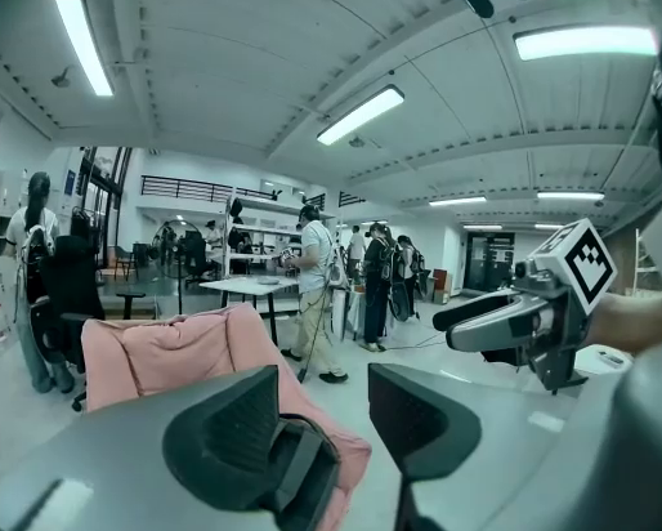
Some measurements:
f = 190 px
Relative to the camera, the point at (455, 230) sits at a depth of 14.9 feet.
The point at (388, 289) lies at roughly 7.8 feet from the camera.
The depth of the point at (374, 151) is 9.9 feet.
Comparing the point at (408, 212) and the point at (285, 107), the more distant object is the point at (408, 212).
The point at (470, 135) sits 6.8 feet from the camera.
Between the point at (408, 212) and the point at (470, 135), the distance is 8.5 feet.
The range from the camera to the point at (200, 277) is 11.1 feet.
